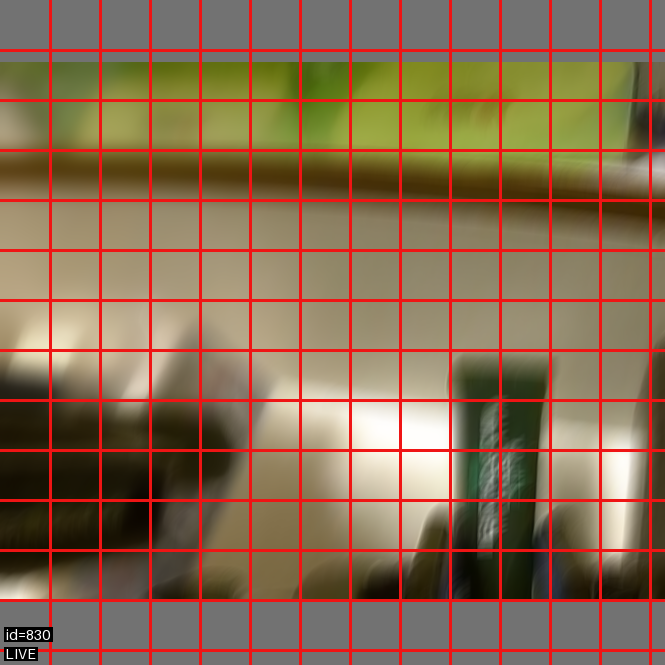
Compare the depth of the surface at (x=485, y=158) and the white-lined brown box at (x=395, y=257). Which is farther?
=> the surface at (x=485, y=158)
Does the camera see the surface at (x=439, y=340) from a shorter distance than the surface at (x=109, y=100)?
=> yes
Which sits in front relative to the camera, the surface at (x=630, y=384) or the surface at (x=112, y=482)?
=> the surface at (x=112, y=482)
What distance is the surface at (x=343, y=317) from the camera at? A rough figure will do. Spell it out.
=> twenty-two centimetres
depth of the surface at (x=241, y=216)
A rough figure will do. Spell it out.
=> twenty centimetres
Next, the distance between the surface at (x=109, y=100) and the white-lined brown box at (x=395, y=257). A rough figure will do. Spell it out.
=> nineteen centimetres
